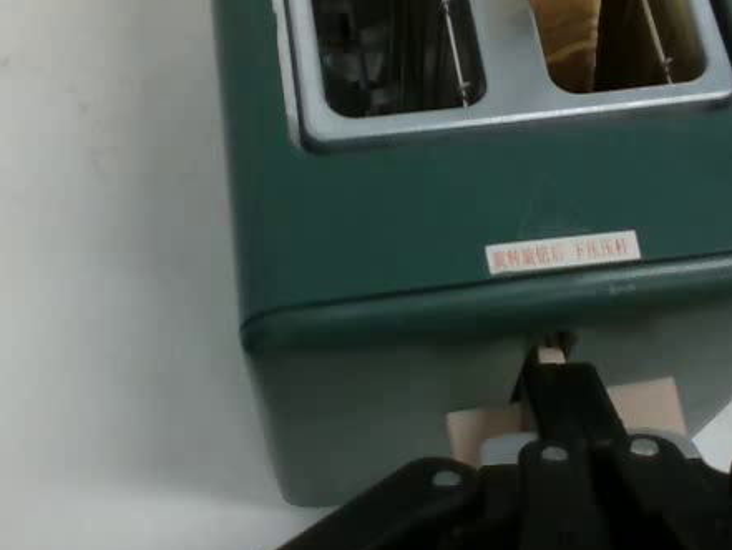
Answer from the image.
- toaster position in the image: [530, 223]
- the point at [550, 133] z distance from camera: 206 mm
